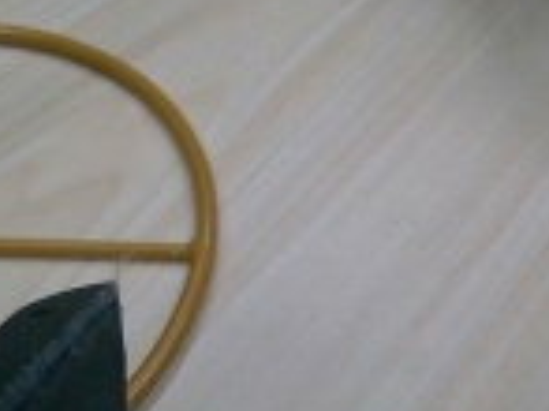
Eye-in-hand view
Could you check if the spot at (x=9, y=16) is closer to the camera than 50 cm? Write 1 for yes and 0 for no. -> 1
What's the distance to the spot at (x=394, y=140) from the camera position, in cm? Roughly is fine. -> approx. 22 cm
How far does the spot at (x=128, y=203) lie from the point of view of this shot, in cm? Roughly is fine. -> approx. 21 cm
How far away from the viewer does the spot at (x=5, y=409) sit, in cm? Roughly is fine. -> approx. 7 cm
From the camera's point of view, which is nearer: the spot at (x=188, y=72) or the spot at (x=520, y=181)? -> the spot at (x=520, y=181)
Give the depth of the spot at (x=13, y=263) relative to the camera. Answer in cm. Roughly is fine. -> approx. 20 cm
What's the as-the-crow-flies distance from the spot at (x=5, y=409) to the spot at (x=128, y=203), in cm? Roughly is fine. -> approx. 14 cm
